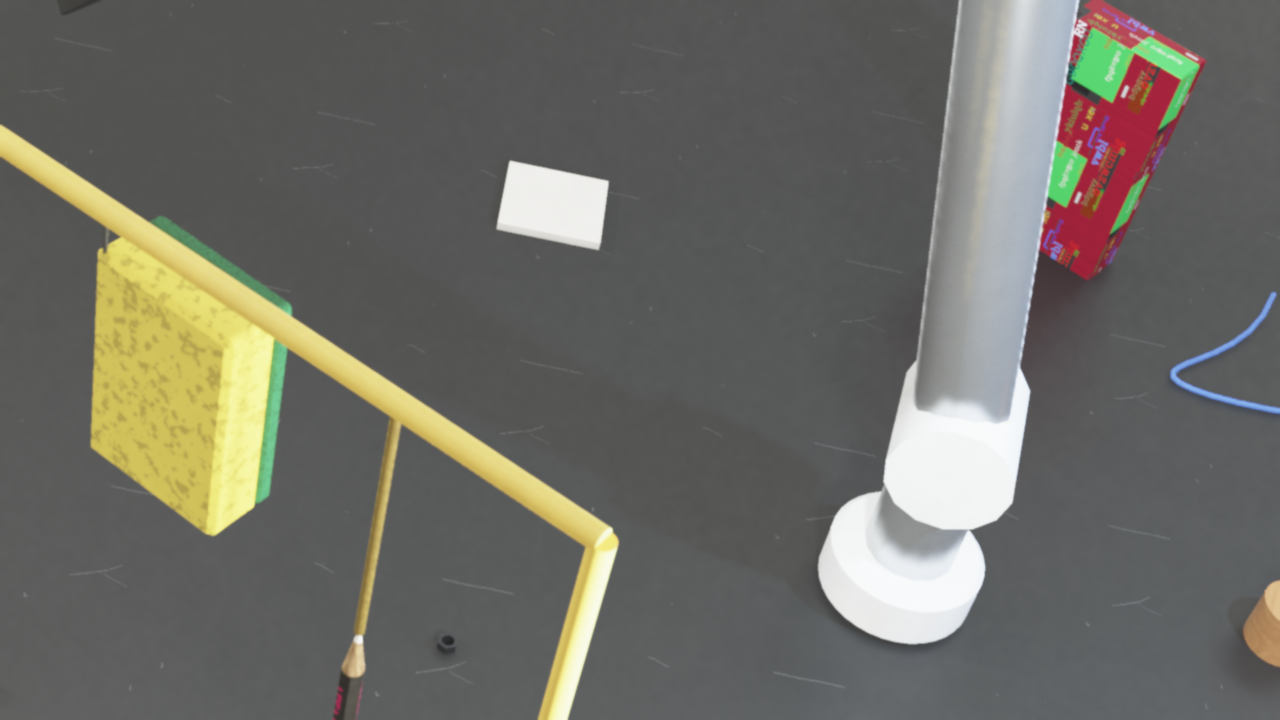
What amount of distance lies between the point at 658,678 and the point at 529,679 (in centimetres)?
6.9

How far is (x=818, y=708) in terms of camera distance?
1.067 m

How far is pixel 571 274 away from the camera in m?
1.287

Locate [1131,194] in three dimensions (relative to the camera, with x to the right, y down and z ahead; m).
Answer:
(0.329, -0.111, 1.349)

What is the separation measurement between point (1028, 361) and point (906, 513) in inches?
10.94

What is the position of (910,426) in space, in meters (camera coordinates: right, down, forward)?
(0.139, 0.034, 1.033)

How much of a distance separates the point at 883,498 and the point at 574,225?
326mm

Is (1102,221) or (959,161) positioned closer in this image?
(959,161)

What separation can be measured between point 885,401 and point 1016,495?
0.101m

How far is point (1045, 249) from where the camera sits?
1.405 metres

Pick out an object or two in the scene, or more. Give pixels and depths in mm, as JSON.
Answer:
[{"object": "box", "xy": [1111, 132], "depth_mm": 1330}, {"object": "nut", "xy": [447, 638], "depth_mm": 1048}]

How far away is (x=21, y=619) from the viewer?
3.298ft

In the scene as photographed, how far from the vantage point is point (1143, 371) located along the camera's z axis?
4.375ft

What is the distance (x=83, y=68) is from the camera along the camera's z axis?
134.0 centimetres

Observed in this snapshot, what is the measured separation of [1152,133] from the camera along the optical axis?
1311mm

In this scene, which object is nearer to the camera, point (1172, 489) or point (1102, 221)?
point (1172, 489)

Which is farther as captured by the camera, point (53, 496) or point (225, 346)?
point (53, 496)

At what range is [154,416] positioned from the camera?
2.029 ft
